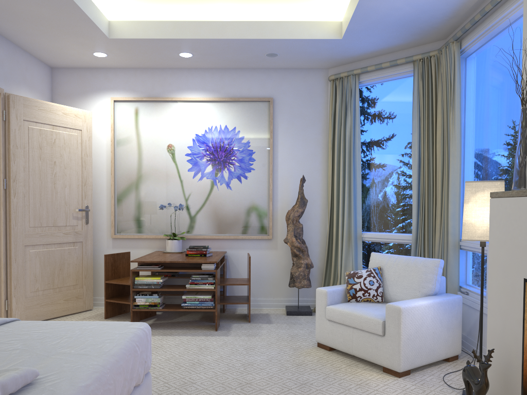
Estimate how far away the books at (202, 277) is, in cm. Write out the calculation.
Endpoints: (190, 276), (215, 277)
Real span ≈ 21.3 cm
Apparent span = √((215 - 190)² + (277 - 276)²) = 25 px
Focal length ≈ 460 px
Distance = focal length · real span / apparent span = 460 · 21.3 / 25 = 391.9 cm
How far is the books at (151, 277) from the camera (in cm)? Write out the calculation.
Endpoints: (135, 278), (167, 278)
Real span ≈ 28.5 cm
Apparent span = 167 - 135 = 32 px
Distance = focal length · real span / apparent span = 460 · 28.5 / 32 = 409.7 cm
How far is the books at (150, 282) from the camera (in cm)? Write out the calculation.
Endpoints: (134, 282), (164, 282)
Real span ≈ 26.2 cm
Apparent span = 164 - 134 = 30 px
Distance = focal length · real span / apparent span = 460 · 26.2 / 30 = 401.7 cm
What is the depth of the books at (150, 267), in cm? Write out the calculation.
Endpoints: (137, 267), (163, 267)
Real span ≈ 23.2 cm
Apparent span = 163 - 137 = 26 px
Distance = focal length · real span / apparent span = 460 · 23.2 / 26 = 410.5 cm
